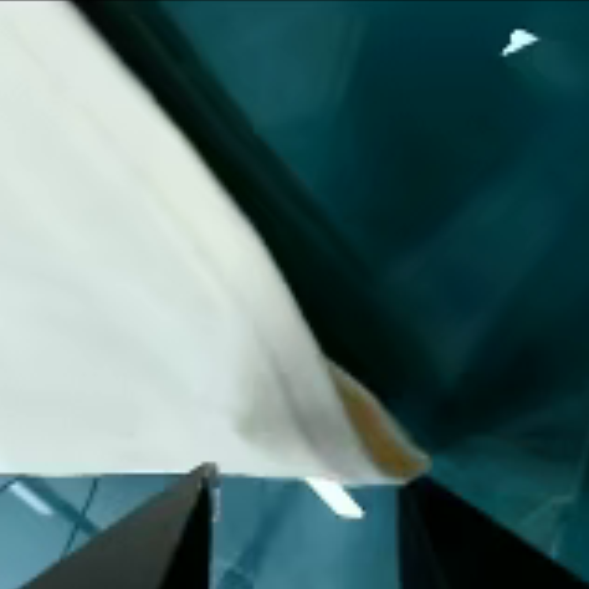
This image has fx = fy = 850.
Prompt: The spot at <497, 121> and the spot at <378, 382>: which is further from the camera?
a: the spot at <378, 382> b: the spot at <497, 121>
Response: a

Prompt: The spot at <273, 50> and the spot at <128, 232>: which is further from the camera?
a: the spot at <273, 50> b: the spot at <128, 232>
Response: b

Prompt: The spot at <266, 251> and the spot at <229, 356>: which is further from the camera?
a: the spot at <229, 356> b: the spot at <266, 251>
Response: a

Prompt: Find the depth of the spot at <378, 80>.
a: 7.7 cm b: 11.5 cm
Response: b

